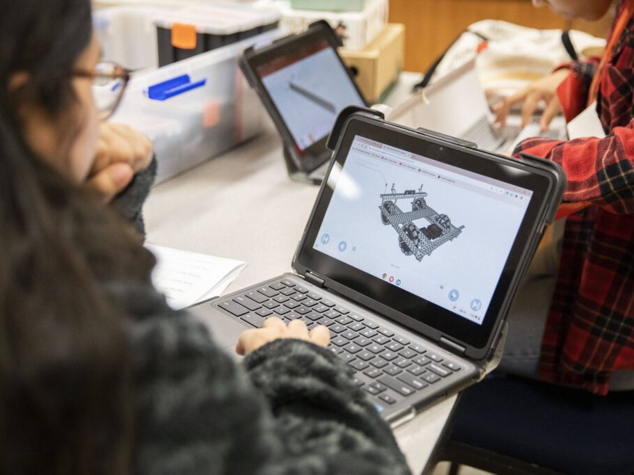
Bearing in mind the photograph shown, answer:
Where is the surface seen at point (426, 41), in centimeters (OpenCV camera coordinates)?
(56, -101, 350)

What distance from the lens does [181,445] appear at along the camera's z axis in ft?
1.29

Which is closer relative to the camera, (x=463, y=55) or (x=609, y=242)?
(x=609, y=242)

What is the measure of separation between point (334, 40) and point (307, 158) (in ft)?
1.04

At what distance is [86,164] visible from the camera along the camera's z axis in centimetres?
52

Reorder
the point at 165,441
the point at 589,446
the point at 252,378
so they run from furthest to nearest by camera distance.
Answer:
the point at 589,446, the point at 252,378, the point at 165,441

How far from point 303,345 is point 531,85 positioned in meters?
1.08

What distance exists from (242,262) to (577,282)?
540 mm

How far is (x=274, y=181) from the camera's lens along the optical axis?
1.29 meters

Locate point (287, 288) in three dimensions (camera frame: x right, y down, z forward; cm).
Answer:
(-4, 6, 84)

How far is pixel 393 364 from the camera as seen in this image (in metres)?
0.69

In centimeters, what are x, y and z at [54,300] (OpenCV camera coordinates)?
(-14, 3, 36)

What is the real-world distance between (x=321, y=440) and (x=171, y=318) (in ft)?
0.58

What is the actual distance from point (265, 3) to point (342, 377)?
1327 mm

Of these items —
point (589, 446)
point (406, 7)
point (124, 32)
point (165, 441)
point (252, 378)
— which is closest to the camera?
point (165, 441)

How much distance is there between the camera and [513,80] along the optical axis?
1.66 m

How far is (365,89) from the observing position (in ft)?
5.37

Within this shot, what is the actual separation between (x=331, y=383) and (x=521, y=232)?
0.92 ft

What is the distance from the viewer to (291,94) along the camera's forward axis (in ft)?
4.26

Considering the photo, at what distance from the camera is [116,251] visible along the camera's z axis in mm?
394

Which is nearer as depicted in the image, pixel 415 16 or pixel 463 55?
pixel 463 55

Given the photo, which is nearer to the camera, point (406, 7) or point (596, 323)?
point (596, 323)

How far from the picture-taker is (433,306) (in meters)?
0.75
